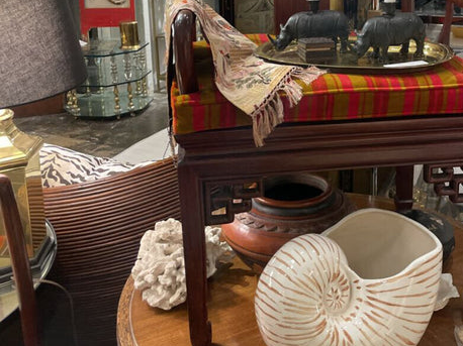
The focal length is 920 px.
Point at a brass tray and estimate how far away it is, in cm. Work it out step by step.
Position in the image: (366, 61)
Opposite edges: (255, 52), (449, 59)
Size in the image = √((449 - 255)² + (59 - 52)²) = 194 px
Real size ≈ 34.2 cm
Distance = focal length × real size / size in the image = 920 × 34.2 / 194 = 162.2 cm
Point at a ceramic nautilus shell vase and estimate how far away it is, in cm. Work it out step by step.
Position in the image: (350, 292)
Opposite edges: (261, 332), (441, 251)
Size in the image = √((441 - 261)² + (332 - 251)²) = 197 px
Real size ≈ 31.2 cm
Distance = focal length × real size / size in the image = 920 × 31.2 / 197 = 145.7 cm
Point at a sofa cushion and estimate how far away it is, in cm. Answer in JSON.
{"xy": [347, 96], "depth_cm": 149.0}
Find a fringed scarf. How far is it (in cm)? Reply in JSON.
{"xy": [242, 65], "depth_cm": 157.3}
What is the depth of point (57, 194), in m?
1.841
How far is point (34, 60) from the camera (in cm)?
161.3
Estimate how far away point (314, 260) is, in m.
1.437
